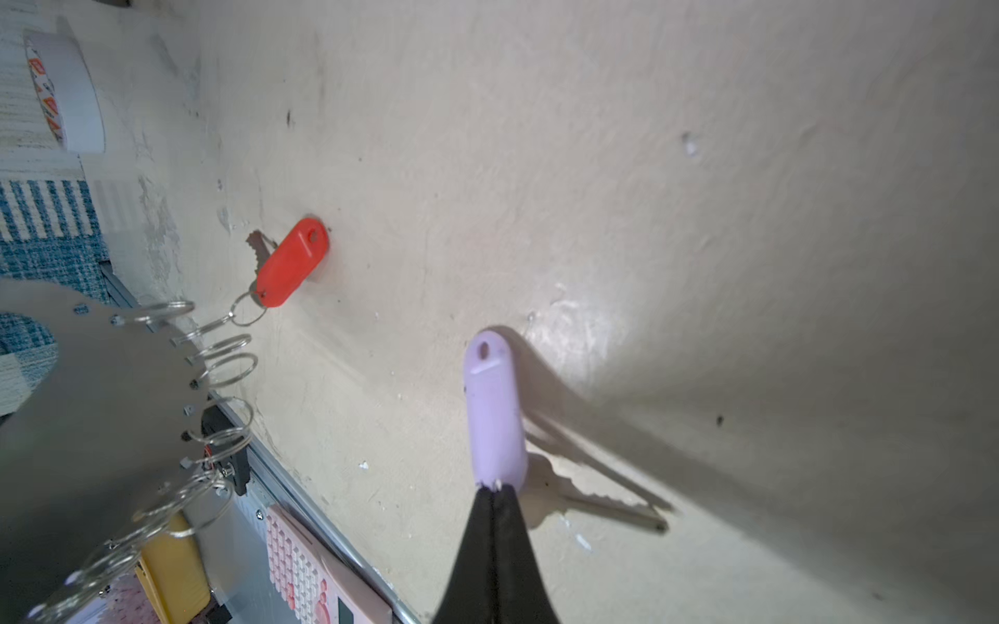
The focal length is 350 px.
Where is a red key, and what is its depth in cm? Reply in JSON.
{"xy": [303, 248], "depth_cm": 15.5}
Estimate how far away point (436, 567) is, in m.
0.183
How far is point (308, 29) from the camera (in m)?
0.133
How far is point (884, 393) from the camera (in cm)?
6.9
